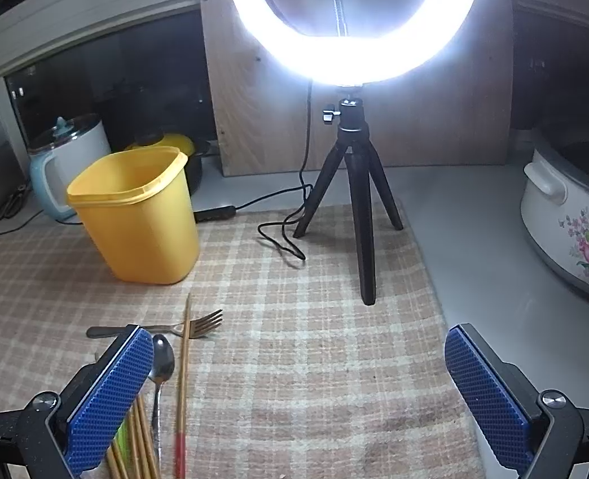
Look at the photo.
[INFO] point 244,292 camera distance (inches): 15.5
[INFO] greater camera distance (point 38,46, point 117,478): point 38,46
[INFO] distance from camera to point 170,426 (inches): 10.5
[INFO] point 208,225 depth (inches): 19.8
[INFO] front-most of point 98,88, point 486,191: point 486,191
